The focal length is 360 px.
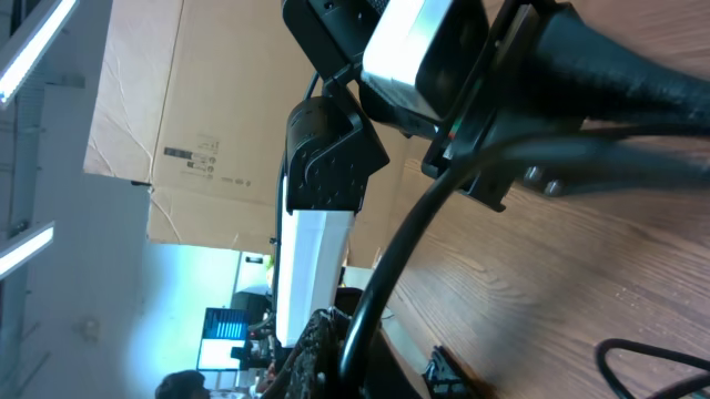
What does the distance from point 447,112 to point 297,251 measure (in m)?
0.180

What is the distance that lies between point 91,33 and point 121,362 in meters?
4.054

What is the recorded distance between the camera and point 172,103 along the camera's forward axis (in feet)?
2.868

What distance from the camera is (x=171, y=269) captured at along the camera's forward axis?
453.5cm

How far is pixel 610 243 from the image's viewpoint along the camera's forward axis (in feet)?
1.534

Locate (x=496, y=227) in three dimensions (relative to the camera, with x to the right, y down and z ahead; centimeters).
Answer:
(26.8, 5.6, 66.7)

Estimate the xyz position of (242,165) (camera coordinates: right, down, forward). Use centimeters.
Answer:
(-28.1, -8.2, 92.3)

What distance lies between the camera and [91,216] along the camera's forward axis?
4288 mm

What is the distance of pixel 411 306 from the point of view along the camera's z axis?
88.9 centimetres

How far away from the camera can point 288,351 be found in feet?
1.189

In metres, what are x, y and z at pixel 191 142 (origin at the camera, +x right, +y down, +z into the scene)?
(-0.399, -0.138, 0.891)

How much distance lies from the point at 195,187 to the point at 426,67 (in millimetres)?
882

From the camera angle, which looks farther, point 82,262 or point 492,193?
point 82,262

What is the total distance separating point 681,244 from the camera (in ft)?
1.298

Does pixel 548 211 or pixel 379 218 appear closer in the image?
pixel 548 211

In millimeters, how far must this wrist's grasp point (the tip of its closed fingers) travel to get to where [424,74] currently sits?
93

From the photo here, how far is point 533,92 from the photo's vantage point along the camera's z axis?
16.2 cm

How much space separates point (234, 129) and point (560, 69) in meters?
0.858

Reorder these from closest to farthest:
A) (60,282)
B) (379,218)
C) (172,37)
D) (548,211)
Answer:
(548,211), (172,37), (379,218), (60,282)

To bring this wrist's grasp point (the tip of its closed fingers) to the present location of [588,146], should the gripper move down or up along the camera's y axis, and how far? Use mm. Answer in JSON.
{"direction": "up", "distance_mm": 54}

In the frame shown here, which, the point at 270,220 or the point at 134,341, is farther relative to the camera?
the point at 134,341

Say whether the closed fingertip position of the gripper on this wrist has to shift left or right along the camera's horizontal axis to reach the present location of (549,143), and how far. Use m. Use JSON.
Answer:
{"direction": "right", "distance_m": 0.076}

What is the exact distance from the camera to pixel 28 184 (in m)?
4.012

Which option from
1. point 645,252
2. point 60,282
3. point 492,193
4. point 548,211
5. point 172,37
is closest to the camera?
point 492,193

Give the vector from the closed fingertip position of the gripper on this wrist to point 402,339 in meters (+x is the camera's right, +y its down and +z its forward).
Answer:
(0.126, 0.321, 0.805)

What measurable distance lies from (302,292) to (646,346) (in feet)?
1.314

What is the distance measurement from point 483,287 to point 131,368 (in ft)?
18.071
